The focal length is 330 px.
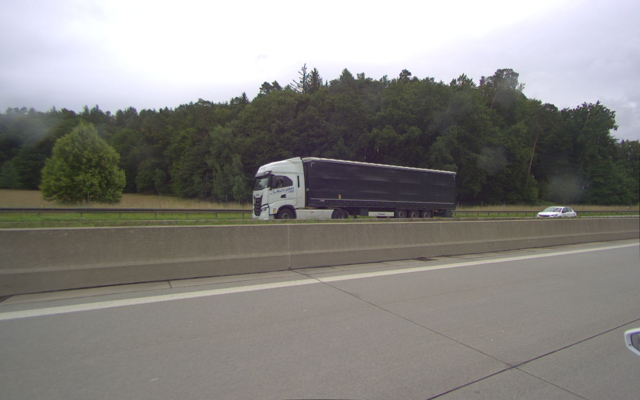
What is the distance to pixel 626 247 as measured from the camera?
38.8 feet

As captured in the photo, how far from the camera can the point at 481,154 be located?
6486 cm

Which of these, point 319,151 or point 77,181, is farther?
point 319,151

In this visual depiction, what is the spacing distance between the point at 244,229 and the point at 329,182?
14504 mm

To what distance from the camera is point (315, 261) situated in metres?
7.80

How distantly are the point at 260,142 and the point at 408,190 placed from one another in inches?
2293

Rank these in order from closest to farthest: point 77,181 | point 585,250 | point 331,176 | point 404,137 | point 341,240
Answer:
point 341,240
point 585,250
point 331,176
point 77,181
point 404,137

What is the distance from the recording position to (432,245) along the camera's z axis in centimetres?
973

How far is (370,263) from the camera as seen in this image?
26.4 ft

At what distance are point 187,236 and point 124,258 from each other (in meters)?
1.11

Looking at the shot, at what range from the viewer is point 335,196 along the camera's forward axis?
2135 cm

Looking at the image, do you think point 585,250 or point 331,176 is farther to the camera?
point 331,176

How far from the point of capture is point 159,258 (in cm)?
620

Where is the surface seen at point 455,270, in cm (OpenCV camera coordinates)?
(297, 145, 731)

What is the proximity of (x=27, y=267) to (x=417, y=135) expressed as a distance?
228 feet

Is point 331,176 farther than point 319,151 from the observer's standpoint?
No

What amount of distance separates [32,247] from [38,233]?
22cm

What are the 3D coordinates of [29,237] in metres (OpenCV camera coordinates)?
(-4.71, 0.55, 5.27)

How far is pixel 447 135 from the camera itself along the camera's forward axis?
63.2 meters

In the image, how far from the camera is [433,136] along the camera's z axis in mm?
63672

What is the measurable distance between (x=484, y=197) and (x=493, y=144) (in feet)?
40.8

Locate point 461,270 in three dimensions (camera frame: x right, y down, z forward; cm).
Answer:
(308, 145, 725)

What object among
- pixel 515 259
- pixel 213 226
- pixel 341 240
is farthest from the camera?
pixel 515 259
